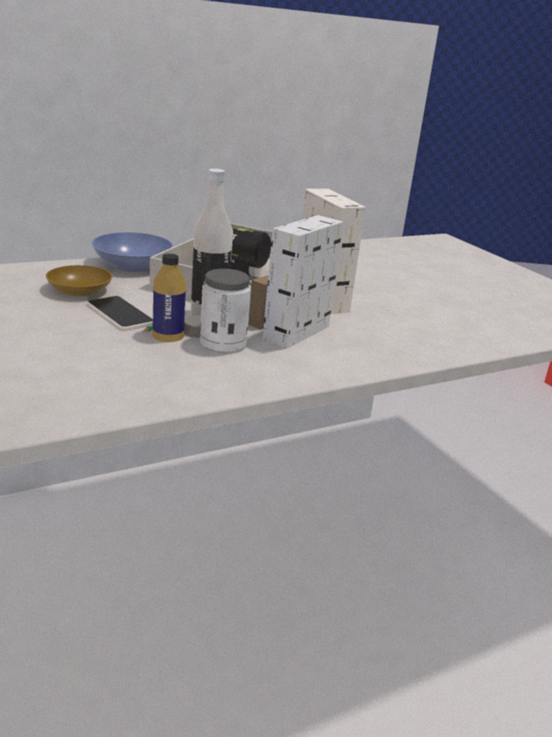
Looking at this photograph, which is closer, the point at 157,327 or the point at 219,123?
the point at 157,327

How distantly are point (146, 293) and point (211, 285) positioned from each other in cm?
33.5

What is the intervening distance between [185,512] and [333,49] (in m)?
1.434

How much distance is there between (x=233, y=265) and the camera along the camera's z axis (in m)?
1.728

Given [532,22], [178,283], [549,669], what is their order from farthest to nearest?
1. [532,22]
2. [549,669]
3. [178,283]

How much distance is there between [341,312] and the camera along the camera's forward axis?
5.199 ft

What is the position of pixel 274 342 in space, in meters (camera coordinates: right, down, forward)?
(-0.002, -0.051, 1.400)

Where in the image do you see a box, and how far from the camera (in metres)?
[301, 279], 1.348 metres

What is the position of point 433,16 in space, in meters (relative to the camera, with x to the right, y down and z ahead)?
(0.940, -2.106, 4.295)

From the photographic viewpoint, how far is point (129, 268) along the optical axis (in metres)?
1.673

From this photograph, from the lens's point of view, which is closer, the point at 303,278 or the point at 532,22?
the point at 303,278

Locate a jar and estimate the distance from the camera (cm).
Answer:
(225,310), 130.1 cm

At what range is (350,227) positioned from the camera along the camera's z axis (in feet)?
4.910

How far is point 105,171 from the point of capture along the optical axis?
6.262ft

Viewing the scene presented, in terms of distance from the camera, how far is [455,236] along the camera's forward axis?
16.061ft

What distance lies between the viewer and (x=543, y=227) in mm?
4875

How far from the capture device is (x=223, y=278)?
130.5 centimetres

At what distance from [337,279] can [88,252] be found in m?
0.797

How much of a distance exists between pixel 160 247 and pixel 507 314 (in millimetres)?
852
